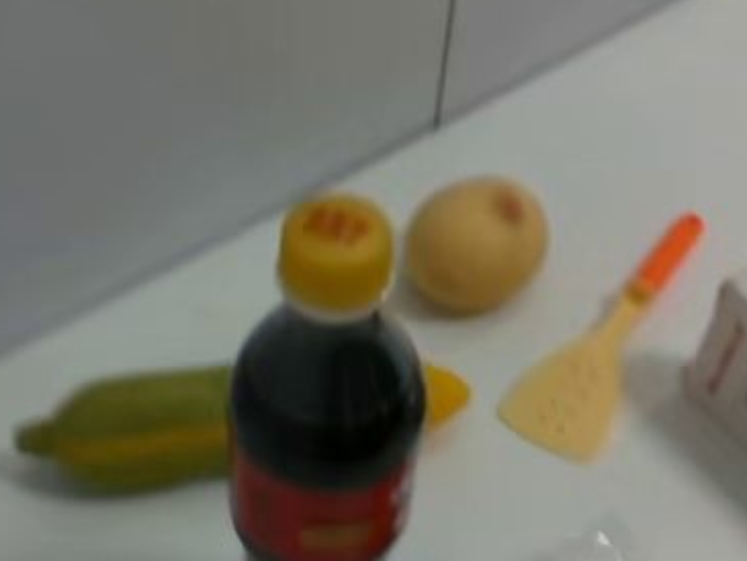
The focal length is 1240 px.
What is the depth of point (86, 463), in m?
0.48
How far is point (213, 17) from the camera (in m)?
0.51
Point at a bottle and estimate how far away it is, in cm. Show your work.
Position in the image: (328, 390)
Edges: (232, 441), (418, 441)
Size in the image = 418 - 232 = 186 px
True size ≈ 5.4 cm
Distance = focal length × true size / size in the image = 1240 × 5.4 / 186 = 36.0 cm
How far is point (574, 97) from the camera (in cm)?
69.4
